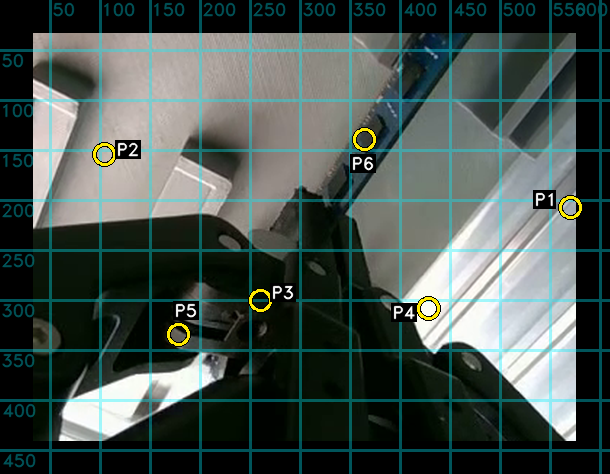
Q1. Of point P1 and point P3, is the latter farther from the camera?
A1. no

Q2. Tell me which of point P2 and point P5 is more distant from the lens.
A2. point P2

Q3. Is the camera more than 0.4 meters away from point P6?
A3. no

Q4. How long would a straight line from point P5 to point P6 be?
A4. approximately 0.077 meters

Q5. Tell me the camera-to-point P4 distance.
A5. approximately 0.212 meters

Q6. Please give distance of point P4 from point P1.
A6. approximately 0.058 meters

